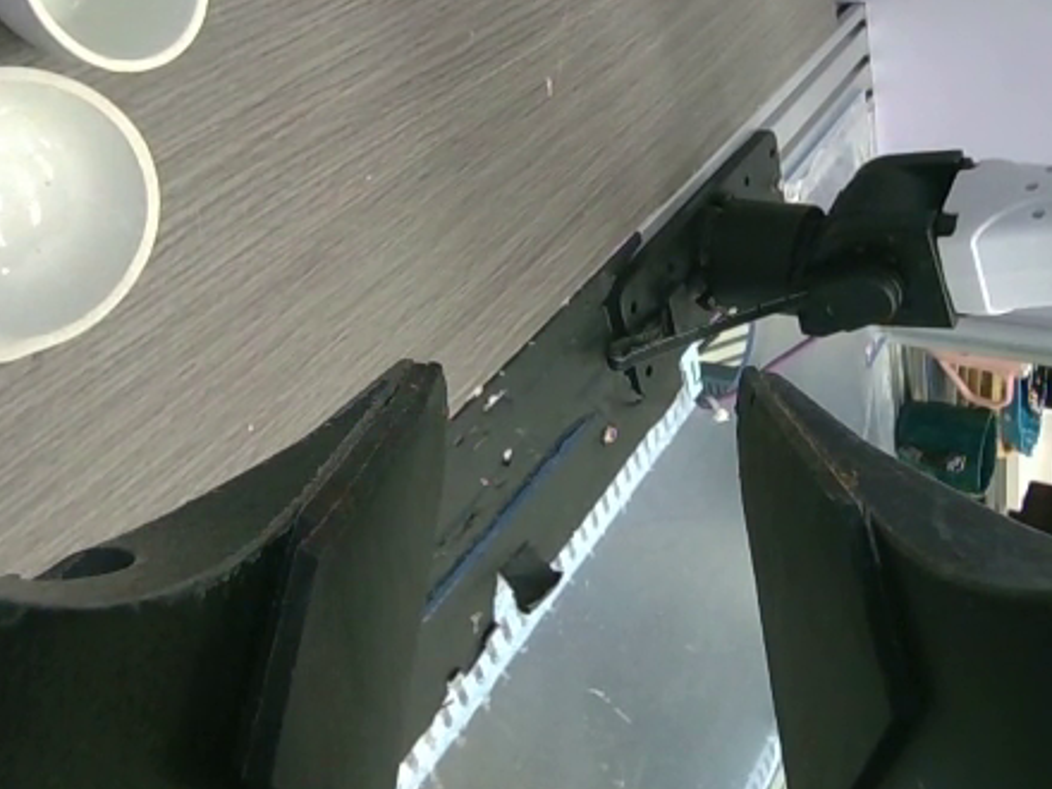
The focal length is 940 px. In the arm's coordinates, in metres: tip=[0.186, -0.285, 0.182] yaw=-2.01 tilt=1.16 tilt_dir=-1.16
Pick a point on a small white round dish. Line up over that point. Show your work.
Small white round dish: pixel (3, 190)
Where the gripper would land: (87, 296)
Offset right in the picture ~ -0.015 m
Offset up in the picture ~ 0.026 m
Picture right, in the arm's axes = (cos(yaw), sin(yaw)) = (cos(-2.01), sin(-2.01)) = (-0.425, -0.905)
Picture up, in the arm's axes = (-sin(yaw), cos(yaw)) = (0.905, -0.425)
Move = offset right * picture right + offset up * picture up = -0.015 * (-0.425, -0.905) + 0.026 * (0.905, -0.425) = (0.030, 0.003) m
Target = tip + move = (0.186, -0.285) + (0.030, 0.003) = (0.216, -0.282) m
Length of the move = sqrt(0.030**2 + 0.003**2) = 0.030 m
Lined up before the move (within 0.02 m)? 0.030 >= 0.02, so no
